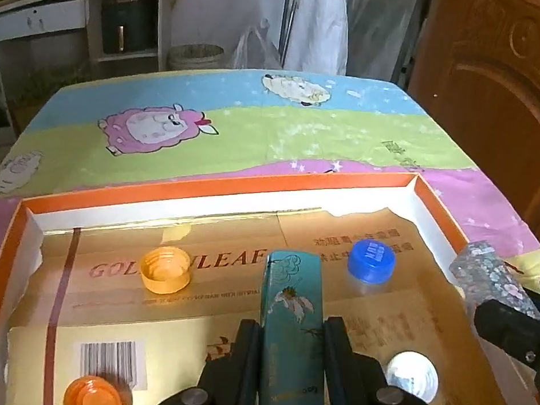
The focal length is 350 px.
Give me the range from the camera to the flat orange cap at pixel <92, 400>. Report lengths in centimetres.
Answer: Depth: 12.8 cm.
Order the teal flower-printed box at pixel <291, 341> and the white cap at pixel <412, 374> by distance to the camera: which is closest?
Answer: The teal flower-printed box is closest.
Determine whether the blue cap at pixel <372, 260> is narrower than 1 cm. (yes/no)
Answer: No
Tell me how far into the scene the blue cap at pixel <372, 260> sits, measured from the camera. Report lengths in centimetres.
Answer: I'd say 21.4 cm.
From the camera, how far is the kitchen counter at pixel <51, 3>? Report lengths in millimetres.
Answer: The camera is 928 mm from the kitchen counter at pixel <51, 3>.
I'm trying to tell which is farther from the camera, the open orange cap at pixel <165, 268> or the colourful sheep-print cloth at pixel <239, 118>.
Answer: That would be the colourful sheep-print cloth.
